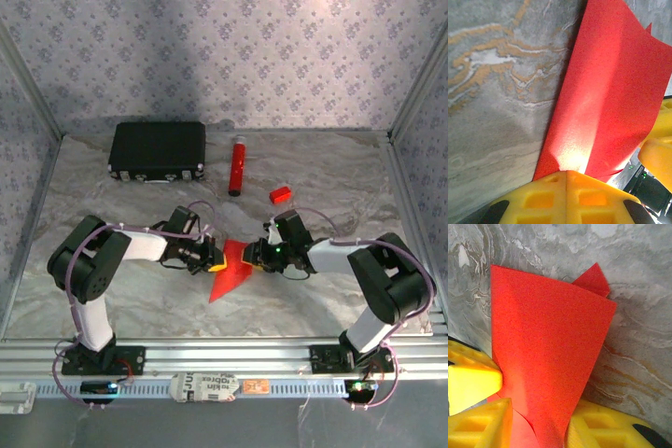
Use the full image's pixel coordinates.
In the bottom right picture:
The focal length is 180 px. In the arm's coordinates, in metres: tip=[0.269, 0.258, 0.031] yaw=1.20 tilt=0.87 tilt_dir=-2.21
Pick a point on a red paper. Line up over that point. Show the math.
Red paper: at (548, 350)
Going straight down, the gripper lands at: (545, 400)
Offset right in the picture ~ 0.000 m
Offset up in the picture ~ 0.028 m
Picture right, in the arm's axes = (cos(yaw), sin(yaw)) = (cos(1.20), sin(1.20)) = (0.362, 0.932)
Picture up, in the arm's axes = (-sin(yaw), cos(yaw)) = (-0.932, 0.362)
Move = offset right * picture right + offset up * picture up = 0.000 * (0.362, 0.932) + 0.028 * (-0.932, 0.362) = (-0.026, 0.010) m
New position = tip + move = (0.269, 0.258) + (-0.026, 0.010) = (0.243, 0.268) m
Distance to move = sqrt((-0.026)**2 + 0.010**2) = 0.028 m
Lined up already (within 0.02 m)? 0.028 >= 0.02, so no
